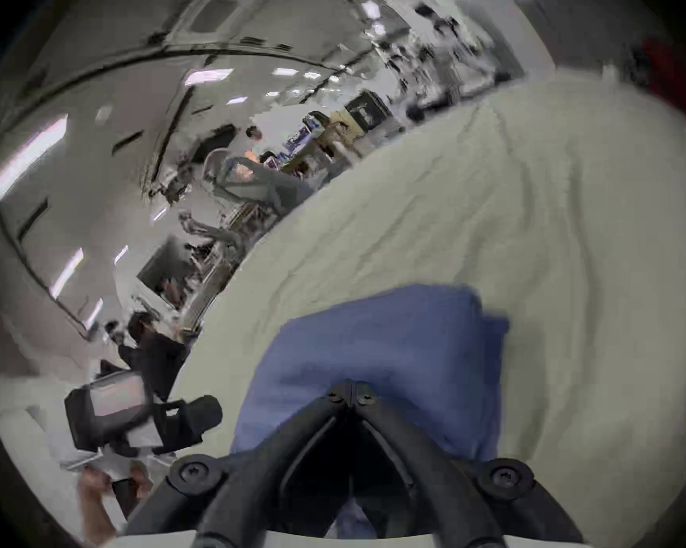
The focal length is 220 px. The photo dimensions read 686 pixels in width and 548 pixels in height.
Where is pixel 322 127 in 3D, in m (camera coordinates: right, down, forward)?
(-0.194, -1.275, 1.688)

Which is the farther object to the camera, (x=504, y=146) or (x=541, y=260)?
(x=504, y=146)

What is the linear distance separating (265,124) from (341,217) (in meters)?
7.579

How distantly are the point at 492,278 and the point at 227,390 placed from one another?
0.468m

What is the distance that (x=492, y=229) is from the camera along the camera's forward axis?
0.179 m

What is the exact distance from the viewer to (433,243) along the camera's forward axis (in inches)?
8.99

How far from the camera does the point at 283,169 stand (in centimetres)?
188.7

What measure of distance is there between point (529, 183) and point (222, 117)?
27.729 feet

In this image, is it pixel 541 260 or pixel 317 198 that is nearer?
pixel 541 260

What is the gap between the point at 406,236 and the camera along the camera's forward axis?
275 millimetres

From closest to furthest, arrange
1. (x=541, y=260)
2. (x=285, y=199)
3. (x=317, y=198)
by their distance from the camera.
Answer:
(x=541, y=260) → (x=317, y=198) → (x=285, y=199)

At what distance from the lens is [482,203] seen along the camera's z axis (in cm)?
20.9

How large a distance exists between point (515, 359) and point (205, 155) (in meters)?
7.702

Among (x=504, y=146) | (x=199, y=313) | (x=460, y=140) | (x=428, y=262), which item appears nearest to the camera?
(x=428, y=262)

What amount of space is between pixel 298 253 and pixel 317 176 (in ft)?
3.190

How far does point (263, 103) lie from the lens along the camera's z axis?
223.38 inches

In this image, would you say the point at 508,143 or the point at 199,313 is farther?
the point at 199,313

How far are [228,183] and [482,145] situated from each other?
3.906 feet

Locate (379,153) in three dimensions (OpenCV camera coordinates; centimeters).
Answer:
(12.7, -44.2, 73.8)

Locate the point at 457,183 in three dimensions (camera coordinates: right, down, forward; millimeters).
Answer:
(155, -126, 268)

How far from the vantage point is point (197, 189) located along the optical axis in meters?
6.555

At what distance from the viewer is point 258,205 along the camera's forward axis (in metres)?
1.317

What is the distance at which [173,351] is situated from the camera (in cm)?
127.5
